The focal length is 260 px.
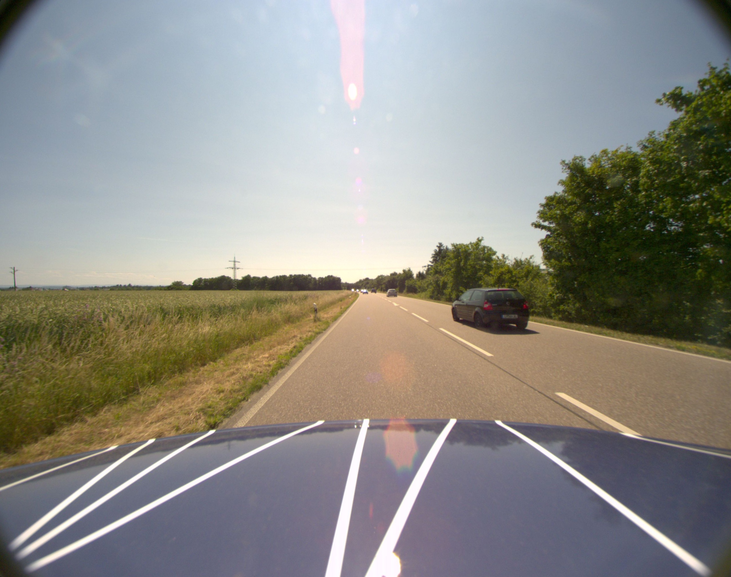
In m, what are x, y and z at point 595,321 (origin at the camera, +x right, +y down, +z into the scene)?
(8.69, 1.15, 9.75)

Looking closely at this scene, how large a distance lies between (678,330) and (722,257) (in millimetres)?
2144

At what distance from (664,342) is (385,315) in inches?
427

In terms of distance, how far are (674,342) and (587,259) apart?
3.81 metres

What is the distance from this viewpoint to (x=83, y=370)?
163 inches

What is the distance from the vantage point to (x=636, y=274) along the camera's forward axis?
840 cm

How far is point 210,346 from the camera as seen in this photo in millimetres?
6754

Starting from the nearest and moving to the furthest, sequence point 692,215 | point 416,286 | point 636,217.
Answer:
point 692,215 < point 636,217 < point 416,286

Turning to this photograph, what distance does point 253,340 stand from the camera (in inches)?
343

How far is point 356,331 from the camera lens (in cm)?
1021

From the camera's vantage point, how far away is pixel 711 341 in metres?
6.41

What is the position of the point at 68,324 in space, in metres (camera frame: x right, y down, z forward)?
(-6.27, 0.71, 5.39)

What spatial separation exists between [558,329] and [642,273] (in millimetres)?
4747

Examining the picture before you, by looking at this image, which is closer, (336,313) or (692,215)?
(692,215)

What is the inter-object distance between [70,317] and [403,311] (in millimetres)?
14751

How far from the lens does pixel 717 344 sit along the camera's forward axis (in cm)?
615

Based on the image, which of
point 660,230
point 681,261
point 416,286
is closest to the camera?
point 681,261

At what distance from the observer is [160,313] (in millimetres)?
8258

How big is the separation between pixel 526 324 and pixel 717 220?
194 inches

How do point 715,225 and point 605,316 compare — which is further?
point 605,316

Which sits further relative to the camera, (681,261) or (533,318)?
(681,261)

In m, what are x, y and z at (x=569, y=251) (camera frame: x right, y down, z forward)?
(8.32, -1.63, 10.53)

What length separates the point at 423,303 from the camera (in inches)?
966
